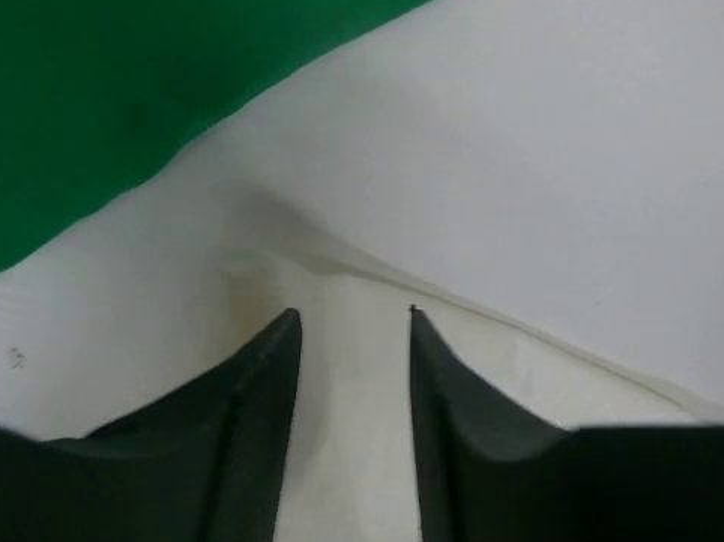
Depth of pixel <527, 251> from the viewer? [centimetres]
It's 27.8 cm away.
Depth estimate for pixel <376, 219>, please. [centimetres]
Roughly 24.1 cm.
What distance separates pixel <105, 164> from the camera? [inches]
The camera is 6.9 in from pixel <105, 164>.
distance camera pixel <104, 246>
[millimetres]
Maybe 201 mm.
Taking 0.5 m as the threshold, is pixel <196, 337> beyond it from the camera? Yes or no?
no
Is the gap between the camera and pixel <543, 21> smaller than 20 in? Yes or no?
yes
